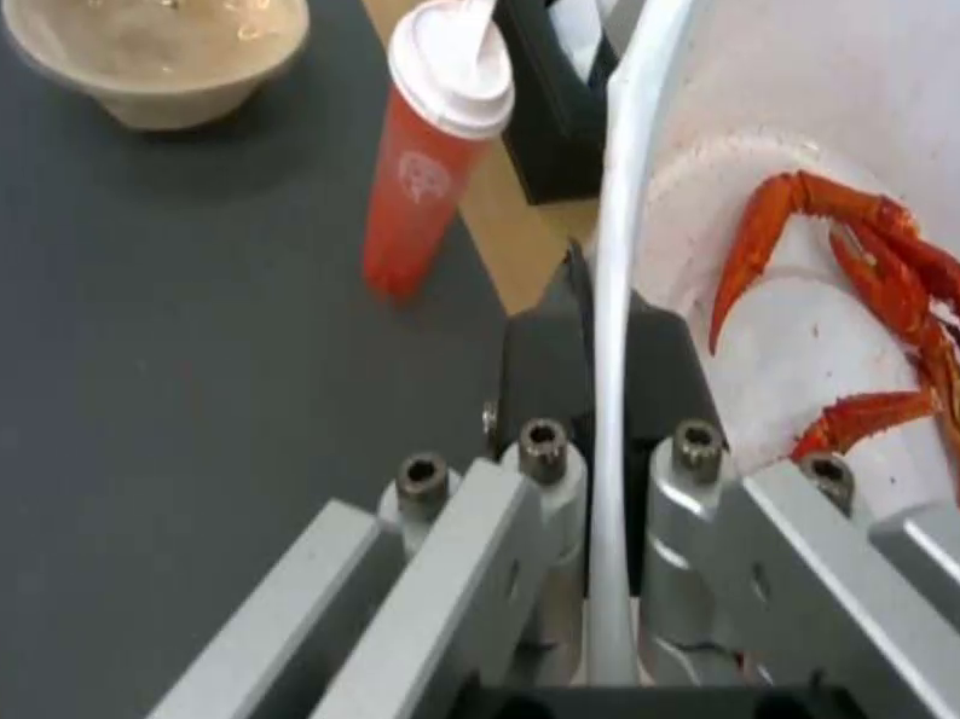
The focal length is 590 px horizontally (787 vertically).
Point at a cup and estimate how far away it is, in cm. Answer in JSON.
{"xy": [450, 98], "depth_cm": 37.7}
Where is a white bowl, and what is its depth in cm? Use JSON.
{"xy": [163, 17], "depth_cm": 50.0}
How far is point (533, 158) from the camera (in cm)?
64.3
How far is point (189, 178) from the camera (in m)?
0.484
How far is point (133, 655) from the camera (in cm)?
34.4
